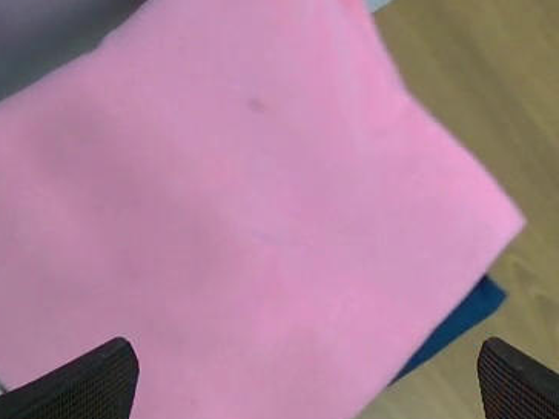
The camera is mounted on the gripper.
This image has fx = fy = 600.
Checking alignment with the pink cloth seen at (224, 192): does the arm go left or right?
Left

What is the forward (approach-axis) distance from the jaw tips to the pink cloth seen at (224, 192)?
Approx. 11.3 cm

